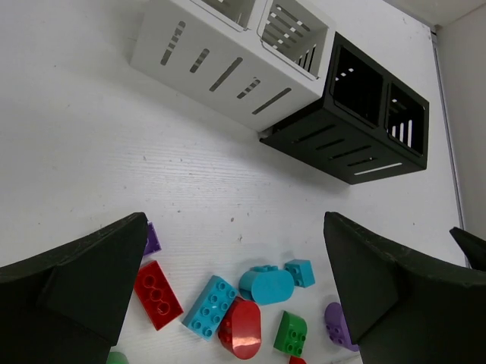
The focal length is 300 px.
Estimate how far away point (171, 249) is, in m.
0.34
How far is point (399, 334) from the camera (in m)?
0.08
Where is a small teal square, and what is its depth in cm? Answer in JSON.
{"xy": [301, 271], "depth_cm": 38.5}
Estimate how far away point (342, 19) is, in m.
0.57
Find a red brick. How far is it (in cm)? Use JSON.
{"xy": [159, 295], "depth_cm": 30.7}
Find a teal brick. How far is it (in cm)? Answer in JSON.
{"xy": [208, 304], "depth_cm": 33.2}
